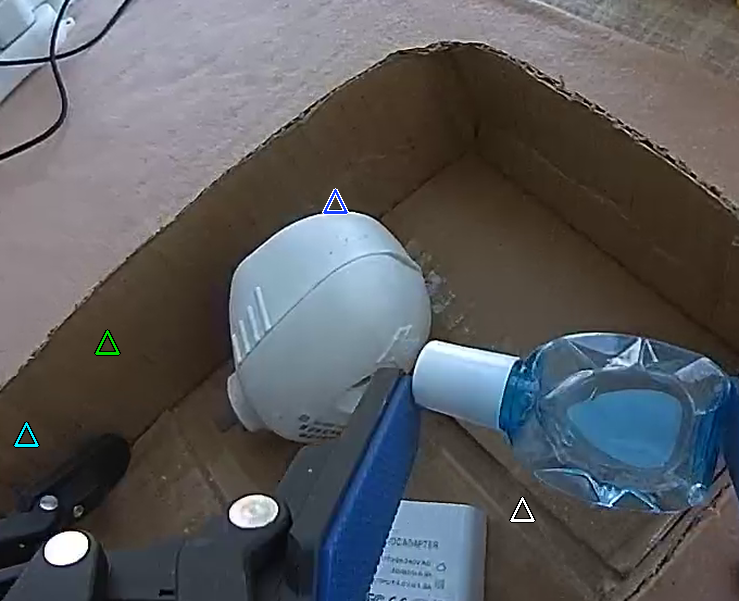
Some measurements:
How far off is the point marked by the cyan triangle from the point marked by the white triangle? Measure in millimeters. Straight-line distance, the point marked by the white triangle to the point marked by the cyan triangle: 178 mm.
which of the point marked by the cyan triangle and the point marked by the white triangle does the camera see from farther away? Looking at the point marked by the cyan triangle and the point marked by the white triangle, the one further back is the point marked by the cyan triangle.
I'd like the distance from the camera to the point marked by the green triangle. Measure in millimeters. The camera's distance to the point marked by the green triangle comes out to 227 mm.
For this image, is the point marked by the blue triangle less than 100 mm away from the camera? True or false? False
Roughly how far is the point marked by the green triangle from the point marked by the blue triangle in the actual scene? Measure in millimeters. Measured point to point, the point marked by the green triangle and the point marked by the blue triangle are 99 mm apart.
